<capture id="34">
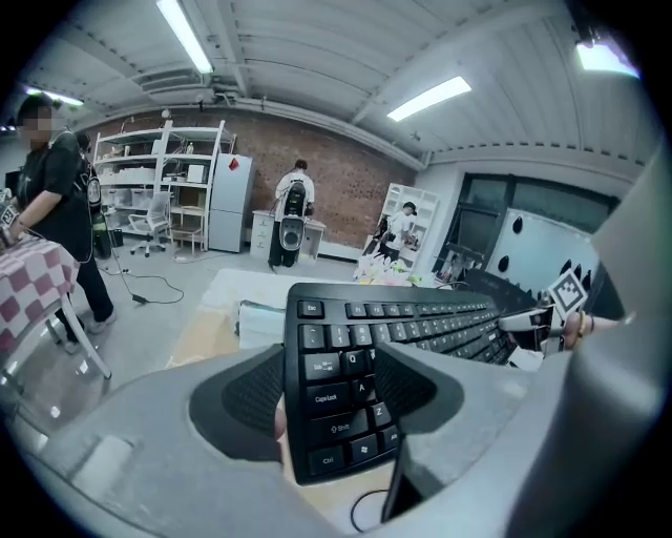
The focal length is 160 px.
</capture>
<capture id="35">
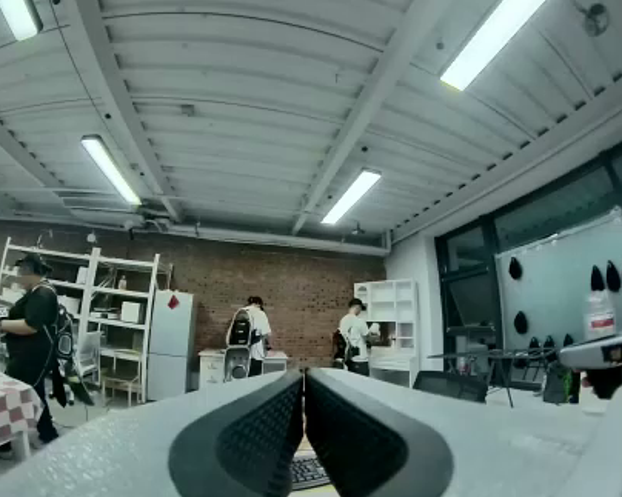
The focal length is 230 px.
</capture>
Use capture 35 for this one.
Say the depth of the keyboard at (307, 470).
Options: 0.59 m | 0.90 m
0.59 m
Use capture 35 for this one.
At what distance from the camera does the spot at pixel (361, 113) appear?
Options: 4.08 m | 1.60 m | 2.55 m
1.60 m
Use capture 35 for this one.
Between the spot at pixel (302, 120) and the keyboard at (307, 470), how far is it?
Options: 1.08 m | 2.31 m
2.31 m
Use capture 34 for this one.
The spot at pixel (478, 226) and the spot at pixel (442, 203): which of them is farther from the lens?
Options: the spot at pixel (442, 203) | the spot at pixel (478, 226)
the spot at pixel (442, 203)
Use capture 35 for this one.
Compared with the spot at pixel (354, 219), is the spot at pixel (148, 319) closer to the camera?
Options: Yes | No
Yes
